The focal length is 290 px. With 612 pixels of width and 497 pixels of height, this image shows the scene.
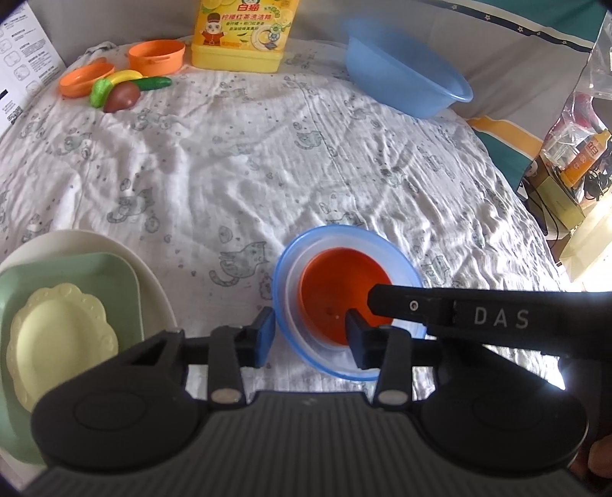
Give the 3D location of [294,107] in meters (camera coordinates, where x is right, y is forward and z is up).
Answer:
(-0.019, 0.349, 0.185)

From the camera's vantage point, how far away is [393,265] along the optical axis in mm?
182

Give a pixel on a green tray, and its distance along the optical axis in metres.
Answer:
[114, 283], 0.153 metres

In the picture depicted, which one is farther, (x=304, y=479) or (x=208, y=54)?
(x=208, y=54)

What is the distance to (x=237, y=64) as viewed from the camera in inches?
14.41

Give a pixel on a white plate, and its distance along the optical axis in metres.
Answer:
[125, 252], 0.161 metres

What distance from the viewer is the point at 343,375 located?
0.138 metres

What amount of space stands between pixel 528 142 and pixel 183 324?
727 mm

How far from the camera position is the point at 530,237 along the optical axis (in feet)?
1.204

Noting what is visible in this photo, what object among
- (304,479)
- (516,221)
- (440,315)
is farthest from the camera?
(516,221)

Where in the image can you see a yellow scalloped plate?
(57, 337)

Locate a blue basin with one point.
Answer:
(405, 72)

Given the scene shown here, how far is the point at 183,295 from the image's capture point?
0.177 metres

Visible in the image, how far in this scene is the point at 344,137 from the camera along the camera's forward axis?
34.4 centimetres

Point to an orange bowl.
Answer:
(337, 290)

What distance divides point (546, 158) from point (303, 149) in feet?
2.698

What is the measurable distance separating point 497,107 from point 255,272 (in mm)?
735

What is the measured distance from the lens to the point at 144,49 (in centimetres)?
31.8

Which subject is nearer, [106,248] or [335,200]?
[106,248]

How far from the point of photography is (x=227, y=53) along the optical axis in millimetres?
347

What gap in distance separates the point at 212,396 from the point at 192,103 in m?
0.339

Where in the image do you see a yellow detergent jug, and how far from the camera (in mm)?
(237,34), 325 mm

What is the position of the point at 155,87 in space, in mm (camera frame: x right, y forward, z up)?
(-205, 298, 212)
